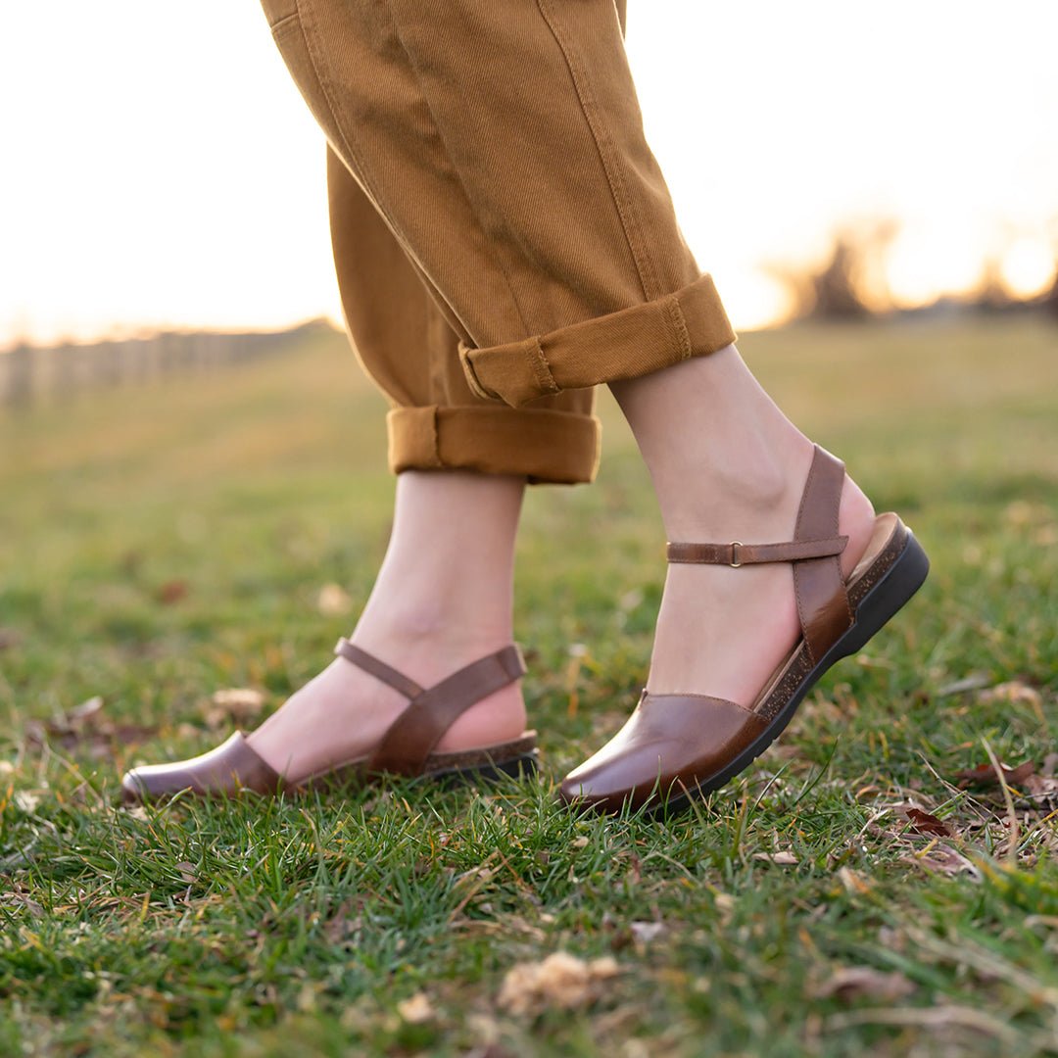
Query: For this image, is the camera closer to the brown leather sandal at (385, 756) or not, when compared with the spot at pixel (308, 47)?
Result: no
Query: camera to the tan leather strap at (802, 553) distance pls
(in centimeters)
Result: roughly 95.4 cm
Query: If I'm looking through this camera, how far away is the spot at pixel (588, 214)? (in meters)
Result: roughly 0.893 m
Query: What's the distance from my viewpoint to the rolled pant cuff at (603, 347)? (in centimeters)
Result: roughly 89.9 cm
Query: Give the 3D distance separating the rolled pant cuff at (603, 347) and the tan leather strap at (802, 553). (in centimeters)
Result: roughly 17.2 cm
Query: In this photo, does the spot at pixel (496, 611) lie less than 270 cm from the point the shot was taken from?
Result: yes
